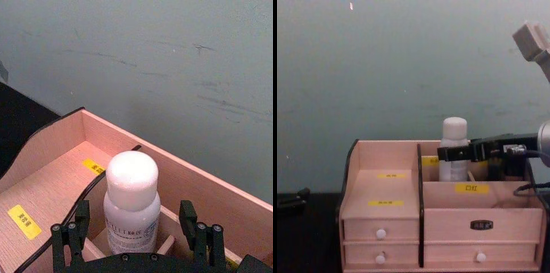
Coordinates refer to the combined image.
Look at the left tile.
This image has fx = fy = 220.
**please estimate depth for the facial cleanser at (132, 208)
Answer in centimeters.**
15.0 centimeters

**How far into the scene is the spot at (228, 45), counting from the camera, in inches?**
9.5 inches

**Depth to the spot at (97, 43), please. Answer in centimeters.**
35.7 centimeters

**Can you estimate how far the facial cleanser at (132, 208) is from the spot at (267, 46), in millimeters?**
198 millimeters

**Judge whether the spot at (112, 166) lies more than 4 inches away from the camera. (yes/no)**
yes

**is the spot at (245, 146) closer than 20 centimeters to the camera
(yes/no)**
no

